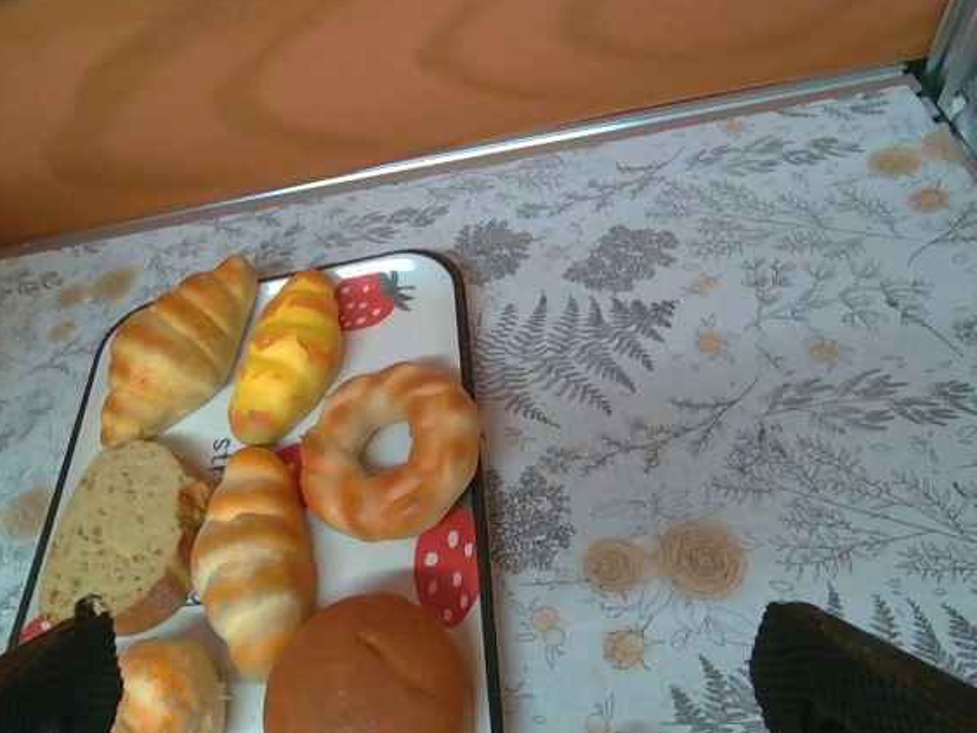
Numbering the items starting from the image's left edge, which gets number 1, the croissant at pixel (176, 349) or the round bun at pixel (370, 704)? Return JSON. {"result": "the croissant"}
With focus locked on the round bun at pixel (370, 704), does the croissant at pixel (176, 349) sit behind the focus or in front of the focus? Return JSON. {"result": "behind the focus"}
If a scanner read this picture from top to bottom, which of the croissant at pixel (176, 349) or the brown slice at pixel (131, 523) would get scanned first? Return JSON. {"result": "the croissant"}
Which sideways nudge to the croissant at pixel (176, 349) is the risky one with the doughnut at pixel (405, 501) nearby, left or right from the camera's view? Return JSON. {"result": "right"}
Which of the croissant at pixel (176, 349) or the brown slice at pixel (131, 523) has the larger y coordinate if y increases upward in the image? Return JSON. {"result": "the croissant"}
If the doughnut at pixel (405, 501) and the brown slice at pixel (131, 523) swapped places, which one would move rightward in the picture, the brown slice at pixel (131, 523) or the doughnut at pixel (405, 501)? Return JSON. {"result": "the brown slice"}
